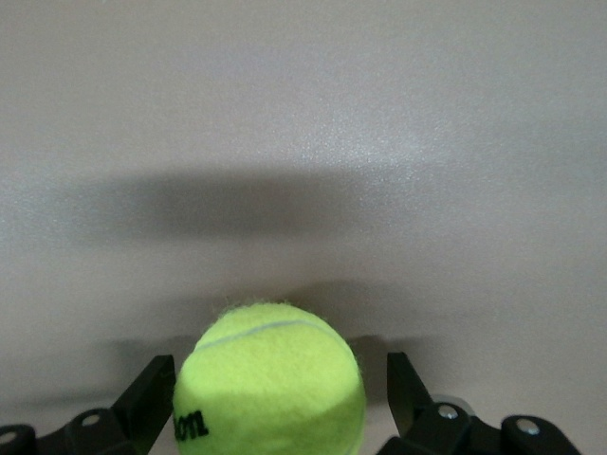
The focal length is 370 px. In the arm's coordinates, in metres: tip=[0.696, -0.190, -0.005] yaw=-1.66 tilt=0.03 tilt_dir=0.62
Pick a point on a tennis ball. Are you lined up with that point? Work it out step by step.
Tennis ball: at (268, 384)
Where the gripper would land: (281, 362)
Error right in the picture ~ 0.000 m
Error up in the picture ~ 0.018 m (as if seen from straight overhead; perspective puts the point's pixel below the landing spot)
Picture right, in the arm's axes = (cos(yaw), sin(yaw)) = (cos(-1.66), sin(-1.66)) = (-0.089, -0.996)
Picture up, in the arm's axes = (-sin(yaw), cos(yaw)) = (0.996, -0.089)
Move = error right * picture right + error up * picture up = 0.000 * (-0.089, -0.996) + 0.018 * (0.996, -0.089) = (0.018, -0.002) m
Target = tip + move = (0.696, -0.190) + (0.018, -0.002) = (0.714, -0.192) m
Length of the move = sqrt(0.018**2 + (-0.002)**2) = 0.018 m
Lined up (within 0.02 m)? 0.018 < 0.02, so yes
